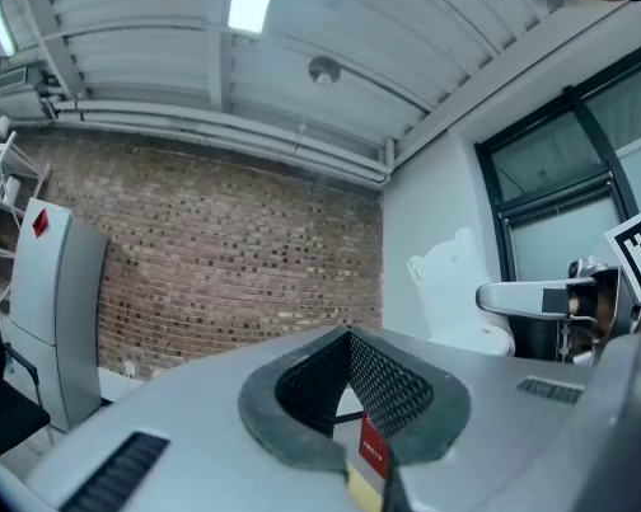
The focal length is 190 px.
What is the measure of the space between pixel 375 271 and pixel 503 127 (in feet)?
5.970

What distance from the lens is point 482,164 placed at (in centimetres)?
114.4

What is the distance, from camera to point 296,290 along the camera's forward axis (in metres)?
1.697

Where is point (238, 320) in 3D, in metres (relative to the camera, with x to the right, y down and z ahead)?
(-0.666, 0.530, 1.508)

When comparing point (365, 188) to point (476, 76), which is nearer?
point (476, 76)

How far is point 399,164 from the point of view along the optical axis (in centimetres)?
179.5

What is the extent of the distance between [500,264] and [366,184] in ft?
5.159

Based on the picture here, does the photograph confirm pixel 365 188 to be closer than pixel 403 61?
No

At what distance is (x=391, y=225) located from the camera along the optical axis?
6.418ft

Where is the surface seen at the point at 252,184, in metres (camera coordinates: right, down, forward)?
(-0.646, -0.649, 1.684)

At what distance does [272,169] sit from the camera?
5.797ft

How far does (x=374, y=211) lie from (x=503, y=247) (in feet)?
4.469

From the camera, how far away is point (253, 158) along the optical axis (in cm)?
171.5

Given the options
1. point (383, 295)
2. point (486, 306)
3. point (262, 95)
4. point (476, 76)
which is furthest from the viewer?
point (383, 295)

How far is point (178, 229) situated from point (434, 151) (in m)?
2.335

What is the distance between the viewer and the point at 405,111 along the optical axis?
52.53 inches

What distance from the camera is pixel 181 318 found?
1.362m

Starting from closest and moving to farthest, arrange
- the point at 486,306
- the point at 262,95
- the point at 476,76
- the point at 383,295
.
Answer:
the point at 486,306 → the point at 476,76 → the point at 262,95 → the point at 383,295

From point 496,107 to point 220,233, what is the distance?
239.9cm

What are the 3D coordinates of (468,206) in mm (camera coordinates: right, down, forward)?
(1040, -332, 1085)

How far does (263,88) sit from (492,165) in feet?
7.064

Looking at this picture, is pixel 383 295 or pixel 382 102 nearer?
pixel 382 102

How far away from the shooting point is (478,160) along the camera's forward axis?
116.6 cm
